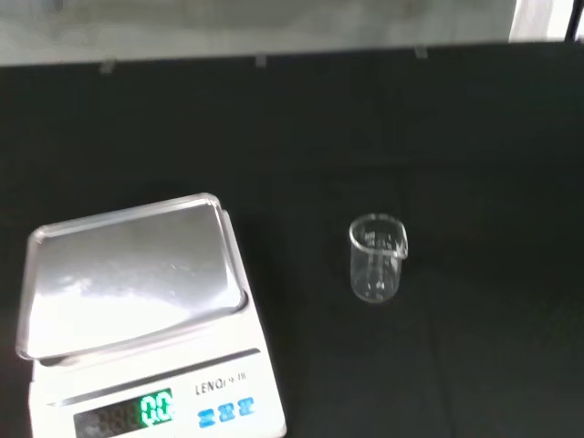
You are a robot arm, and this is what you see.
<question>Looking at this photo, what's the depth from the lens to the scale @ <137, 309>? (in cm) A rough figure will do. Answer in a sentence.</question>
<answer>The scale @ <137, 309> sits about 48 cm away.</answer>
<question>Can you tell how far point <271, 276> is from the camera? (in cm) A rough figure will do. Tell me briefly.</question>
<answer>59 cm, roughly.</answer>
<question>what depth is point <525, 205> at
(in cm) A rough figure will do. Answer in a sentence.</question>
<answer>Its depth is about 66 cm.</answer>
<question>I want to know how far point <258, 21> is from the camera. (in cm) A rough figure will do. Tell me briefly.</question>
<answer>Close to 111 cm.</answer>
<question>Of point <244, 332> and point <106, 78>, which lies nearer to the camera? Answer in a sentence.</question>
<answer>Point <244, 332> is closest.</answer>
